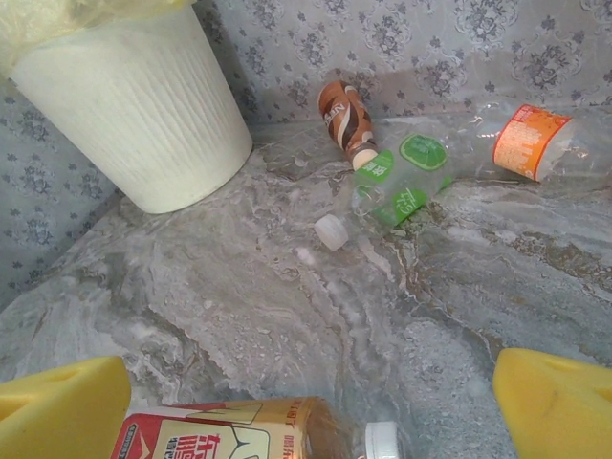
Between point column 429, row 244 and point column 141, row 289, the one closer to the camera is point column 429, row 244.
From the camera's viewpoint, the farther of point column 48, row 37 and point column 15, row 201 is point column 15, row 201.
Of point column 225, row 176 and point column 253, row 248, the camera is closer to point column 253, row 248.
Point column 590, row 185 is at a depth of thirty-two centimetres.
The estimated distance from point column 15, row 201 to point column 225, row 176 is thirty-five centimetres.
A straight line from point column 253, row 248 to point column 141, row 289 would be fifteen centimetres long.
